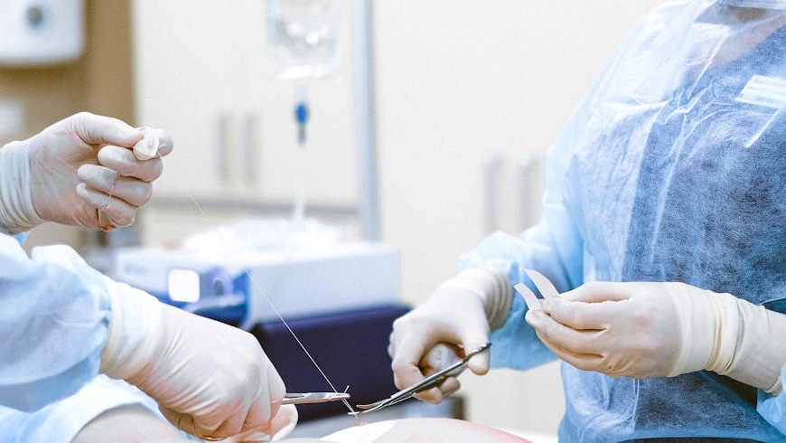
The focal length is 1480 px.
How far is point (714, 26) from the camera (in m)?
1.36
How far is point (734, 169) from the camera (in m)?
1.28
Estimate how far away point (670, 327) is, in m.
1.22
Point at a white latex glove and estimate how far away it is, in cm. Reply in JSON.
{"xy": [93, 170], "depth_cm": 120.7}
